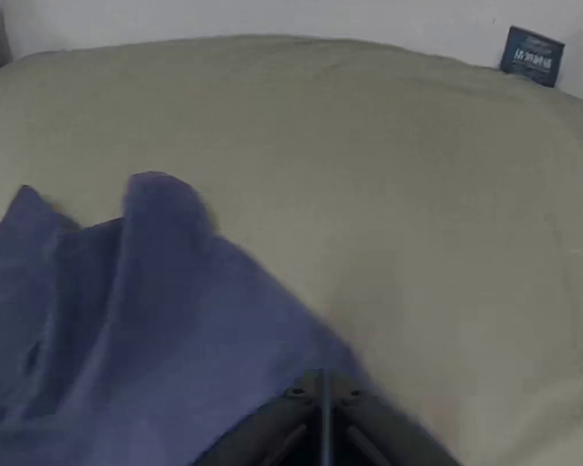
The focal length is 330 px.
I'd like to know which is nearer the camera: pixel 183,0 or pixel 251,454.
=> pixel 251,454
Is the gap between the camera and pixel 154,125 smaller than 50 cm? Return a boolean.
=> true
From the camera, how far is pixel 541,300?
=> 19.4 cm
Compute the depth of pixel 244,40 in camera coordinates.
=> 68.4 cm
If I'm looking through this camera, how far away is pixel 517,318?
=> 18.7 cm
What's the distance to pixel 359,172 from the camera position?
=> 30.0 cm
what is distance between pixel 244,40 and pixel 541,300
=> 76.6 cm
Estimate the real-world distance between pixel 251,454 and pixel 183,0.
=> 100.3 cm
